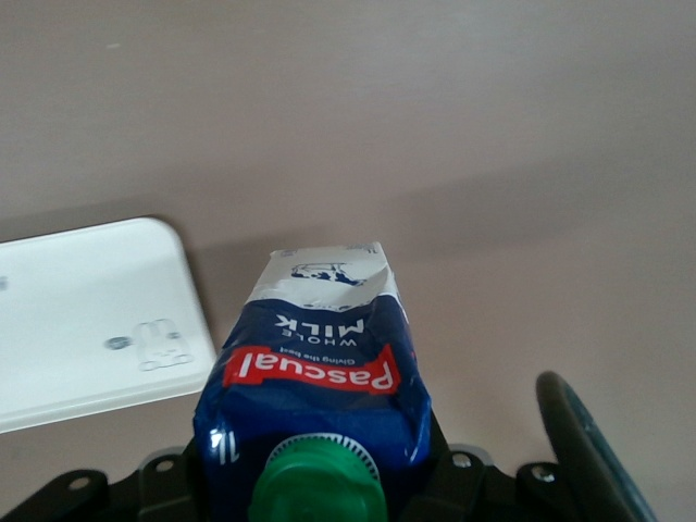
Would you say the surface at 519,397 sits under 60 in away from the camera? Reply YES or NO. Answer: YES
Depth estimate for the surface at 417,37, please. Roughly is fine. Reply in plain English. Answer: Along the camera's viewing axis, the surface at 417,37 is 16 in out.
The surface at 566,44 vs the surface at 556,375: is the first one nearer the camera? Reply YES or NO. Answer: NO
